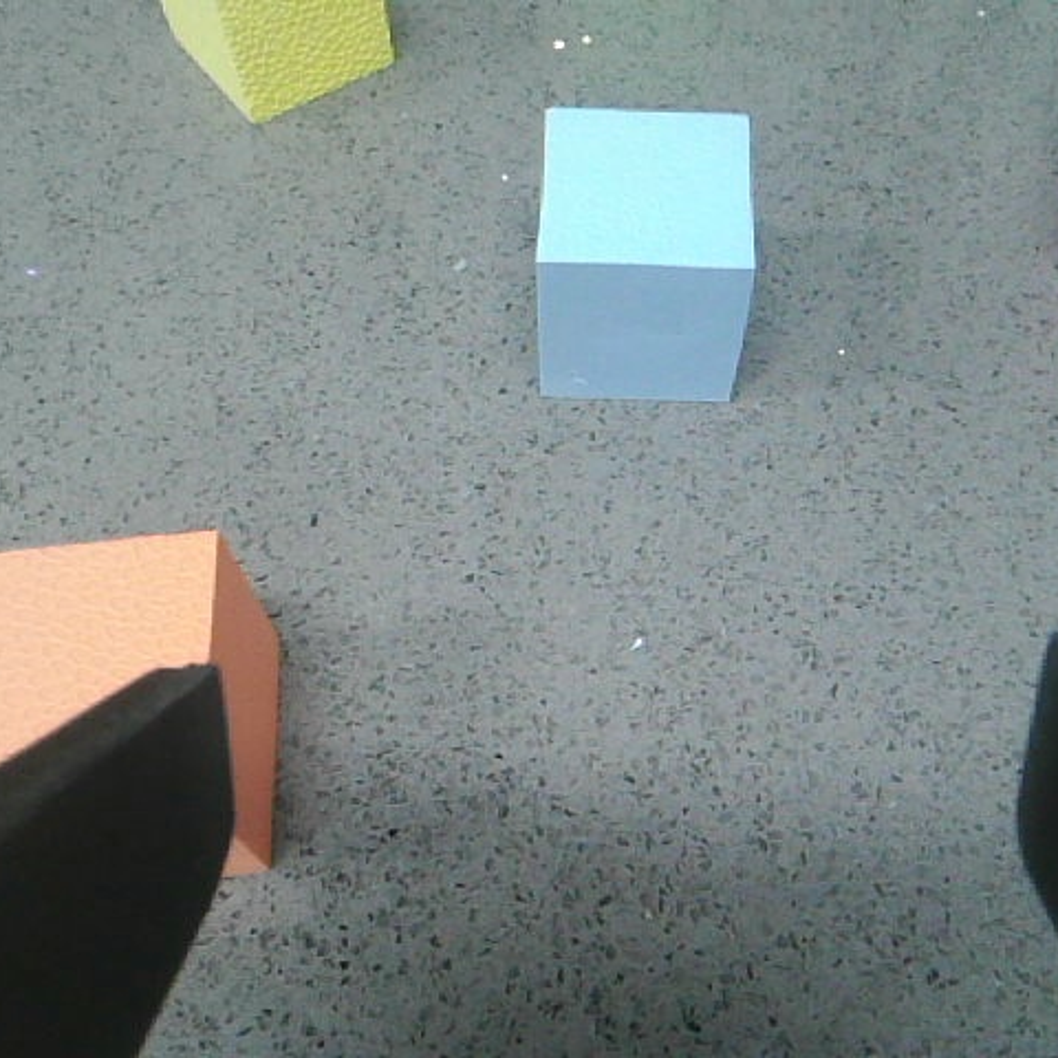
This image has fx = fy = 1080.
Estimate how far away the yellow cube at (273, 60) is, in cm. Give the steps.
True size ≈ 6.9 cm
Opposite edges: (197, 60), (391, 60)
Apparent size = 391 − 197 = 194 px
Depth = focal length × true size ÷ apparent size = 1080 × 6.9 ÷ 194 = 38.4 cm
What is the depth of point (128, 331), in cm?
34.1
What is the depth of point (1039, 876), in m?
0.096
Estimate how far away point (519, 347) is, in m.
0.345
